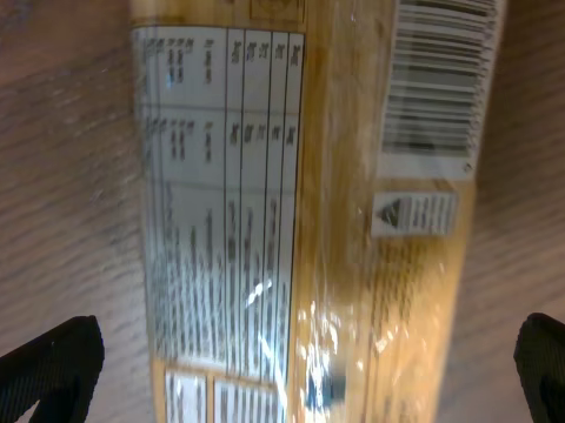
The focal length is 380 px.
Straight-line distance, the spot at pixel [148, 195] to the packet at [304, 212]: 3.7 centimeters.
Straight-line distance, the spot at pixel [303, 374] to the spot at pixel [15, 51]: 11.5 centimeters.
Straight-line distance, the spot at pixel [226, 381] to the spot at pixel [328, 209]: 5.2 centimeters.
Straight-line distance, the spot at pixel [238, 98] to the spot at pixel [212, 240]: 3.2 centimeters.
In camera coordinates, the packet at [304, 212] has a depth of 8.4 centimeters.
